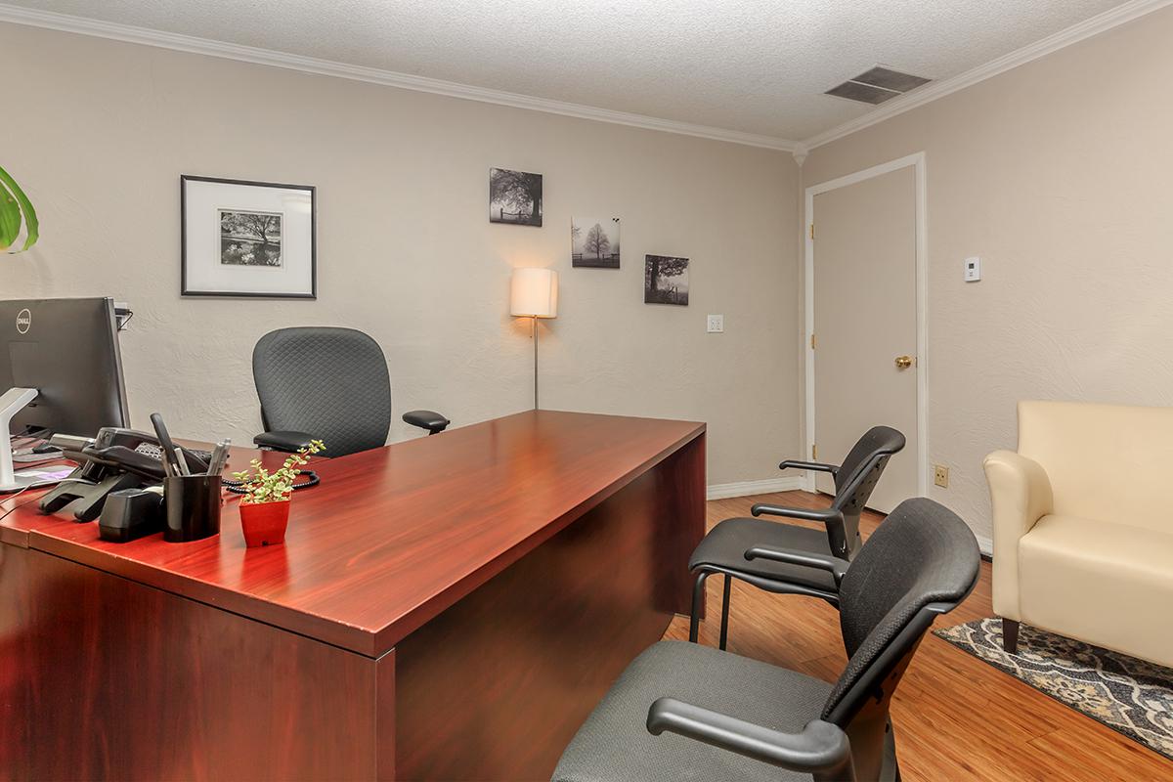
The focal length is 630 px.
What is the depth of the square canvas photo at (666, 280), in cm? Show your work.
Edges: (666, 256), (666, 305)
Real size: about 32.9 cm
Apparent size = 305 - 256 = 49 px
Depth = focal length * real size / apparent size = 630 * 32.9 / 49 = 423.0 cm
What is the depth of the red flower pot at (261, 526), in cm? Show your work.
Edges: (239, 514), (289, 514)
Real size: about 7.5 cm
Apparent size = 289 - 239 = 50 px
Depth = focal length * real size / apparent size = 630 * 7.5 / 50 = 94.5 cm
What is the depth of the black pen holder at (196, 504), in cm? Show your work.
Edges: (192, 474), (192, 541)
Real size: about 10.3 cm
Apparent size = 541 - 474 = 67 px
Depth = focal length * real size / apparent size = 630 * 10.3 / 67 = 96.9 cm
